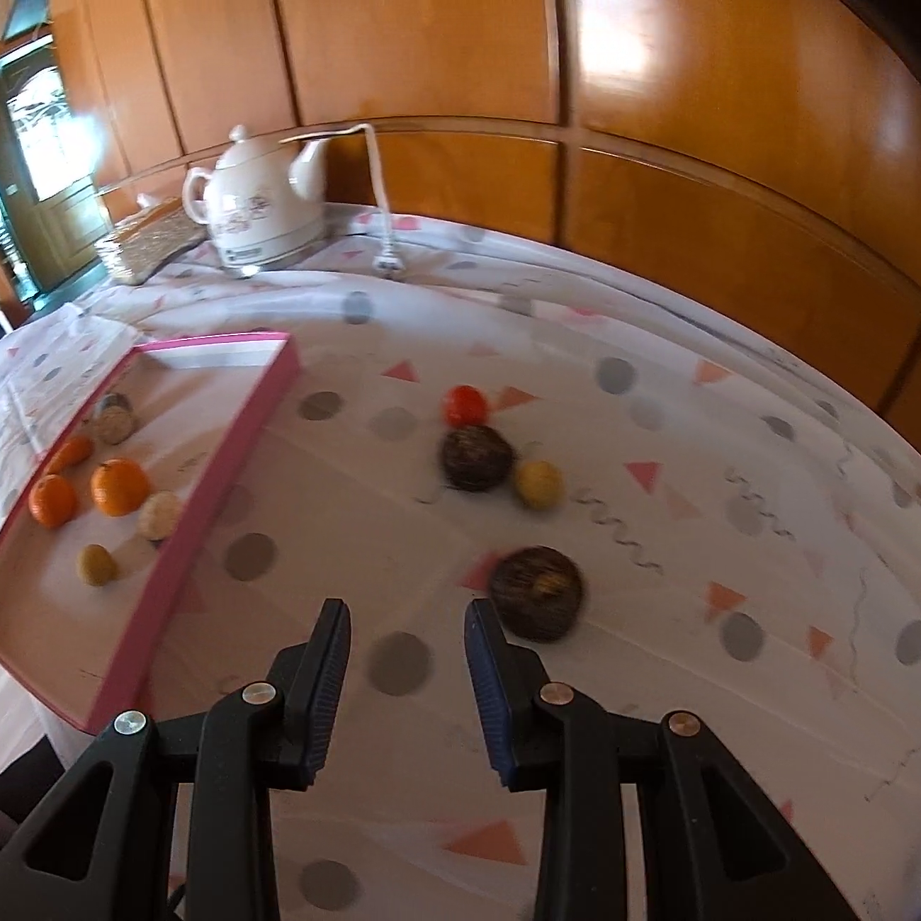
width of the small yellow fruit @ x=540, y=484 - 2.7 centimeters
the small red tomato distance from viewpoint - 26.6 centimeters
